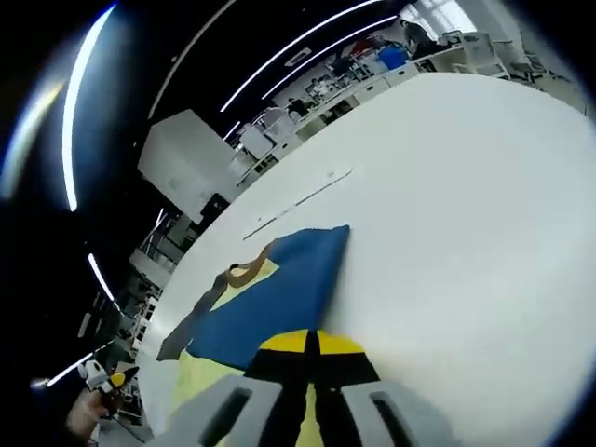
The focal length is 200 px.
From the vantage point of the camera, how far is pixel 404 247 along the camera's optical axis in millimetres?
148

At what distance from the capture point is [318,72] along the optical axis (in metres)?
4.223

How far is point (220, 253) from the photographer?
1.864 feet

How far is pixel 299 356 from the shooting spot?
8.0 cm

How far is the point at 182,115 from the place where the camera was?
2338 mm

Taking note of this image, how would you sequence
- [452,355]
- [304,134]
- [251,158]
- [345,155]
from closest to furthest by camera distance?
[452,355] < [345,155] < [304,134] < [251,158]

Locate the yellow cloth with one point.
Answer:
[200, 372]

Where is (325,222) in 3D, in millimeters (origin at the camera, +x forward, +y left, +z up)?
(262, -23, 22)

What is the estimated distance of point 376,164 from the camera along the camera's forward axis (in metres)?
0.271

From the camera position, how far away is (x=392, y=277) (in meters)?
0.140

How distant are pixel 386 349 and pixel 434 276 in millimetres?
59

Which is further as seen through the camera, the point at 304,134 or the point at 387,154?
the point at 304,134

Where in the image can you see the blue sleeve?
(271, 293)

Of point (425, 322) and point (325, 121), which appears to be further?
point (325, 121)

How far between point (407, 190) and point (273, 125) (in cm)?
222.6

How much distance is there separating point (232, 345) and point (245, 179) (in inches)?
108.96

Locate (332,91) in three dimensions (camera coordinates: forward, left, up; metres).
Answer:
(4.277, -0.676, 4.049)

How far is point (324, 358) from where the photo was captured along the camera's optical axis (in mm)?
80

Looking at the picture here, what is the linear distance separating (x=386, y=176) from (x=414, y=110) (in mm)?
251

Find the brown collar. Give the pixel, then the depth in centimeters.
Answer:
(244, 273), 30.5 centimeters
